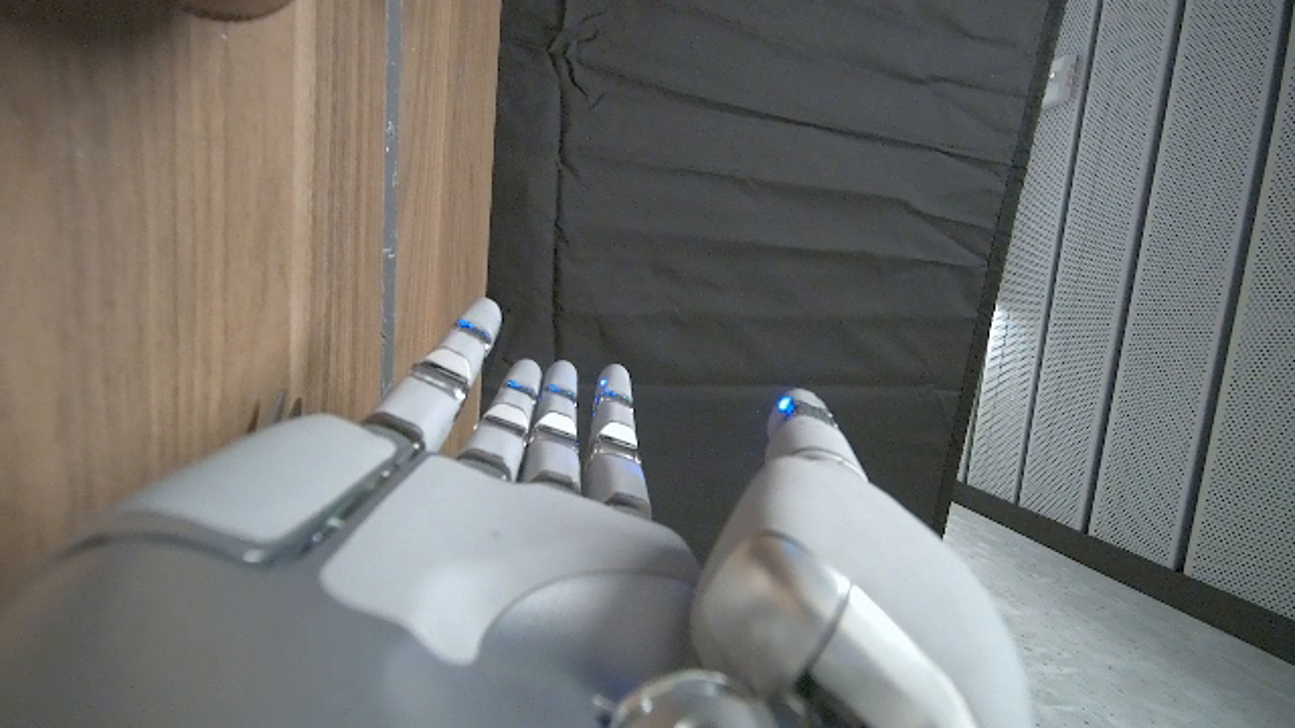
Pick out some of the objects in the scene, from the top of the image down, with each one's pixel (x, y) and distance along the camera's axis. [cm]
black fabric sheet: [733, 205]; 67.1 cm
brown wooden cabinet: [203, 221]; 13.5 cm

